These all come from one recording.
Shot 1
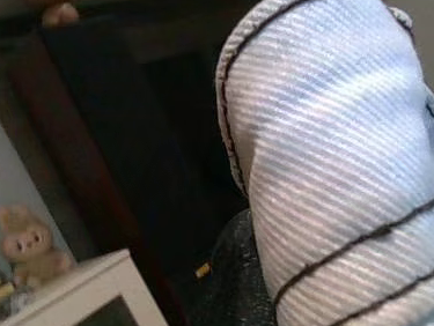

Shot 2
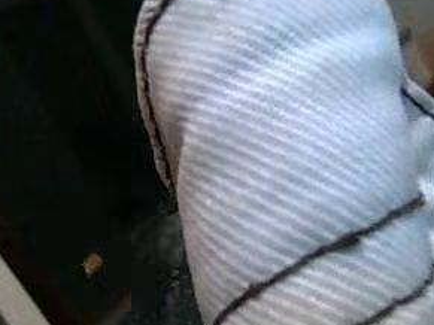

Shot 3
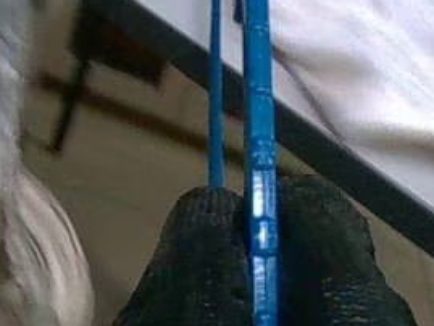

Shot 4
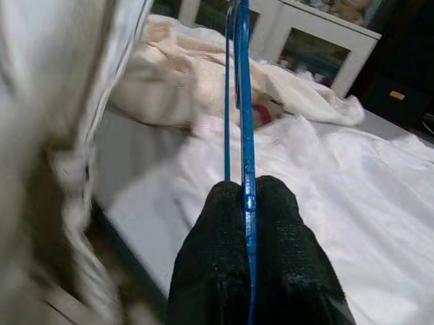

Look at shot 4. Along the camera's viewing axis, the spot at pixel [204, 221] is 0.072 metres out.
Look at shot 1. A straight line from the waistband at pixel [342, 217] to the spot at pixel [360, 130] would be 0.011 metres long.
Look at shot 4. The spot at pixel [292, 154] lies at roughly 0.266 metres from the camera.
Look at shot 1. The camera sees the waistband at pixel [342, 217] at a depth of 0.055 metres.
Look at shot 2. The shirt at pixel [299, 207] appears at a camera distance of 0.057 metres.
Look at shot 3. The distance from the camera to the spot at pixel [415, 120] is 0.282 metres.
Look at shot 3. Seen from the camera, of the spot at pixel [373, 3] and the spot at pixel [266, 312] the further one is the spot at pixel [373, 3].
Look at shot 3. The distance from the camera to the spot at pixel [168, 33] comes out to 0.331 metres.
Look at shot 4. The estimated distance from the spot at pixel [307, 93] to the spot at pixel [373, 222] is 0.303 metres.
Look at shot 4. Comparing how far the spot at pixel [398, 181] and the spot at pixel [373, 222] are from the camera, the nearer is the spot at pixel [373, 222].
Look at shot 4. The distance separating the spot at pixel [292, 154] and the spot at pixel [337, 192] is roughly 0.051 metres.
